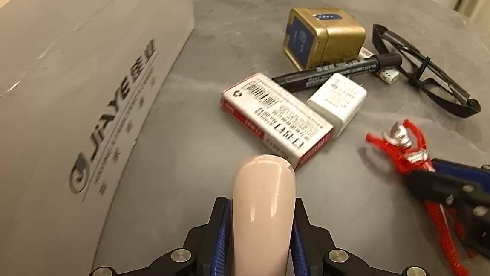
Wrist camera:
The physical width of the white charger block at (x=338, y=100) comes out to 1.2 inches.
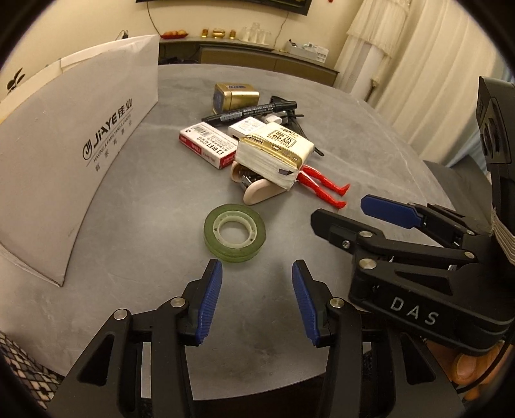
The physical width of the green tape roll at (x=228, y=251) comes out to 1.8 inches.
